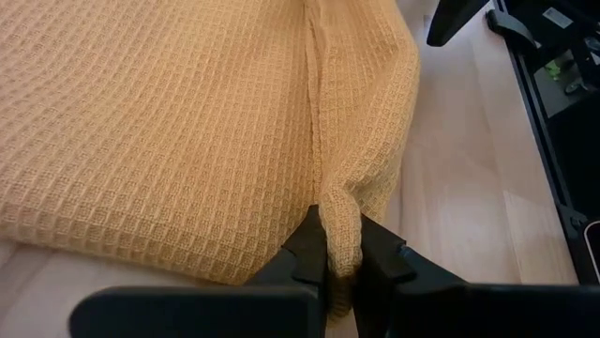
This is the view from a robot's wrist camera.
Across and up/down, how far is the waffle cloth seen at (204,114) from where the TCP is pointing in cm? It needs 4.8 cm left and 3.6 cm up.
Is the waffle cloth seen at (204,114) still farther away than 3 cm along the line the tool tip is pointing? nope
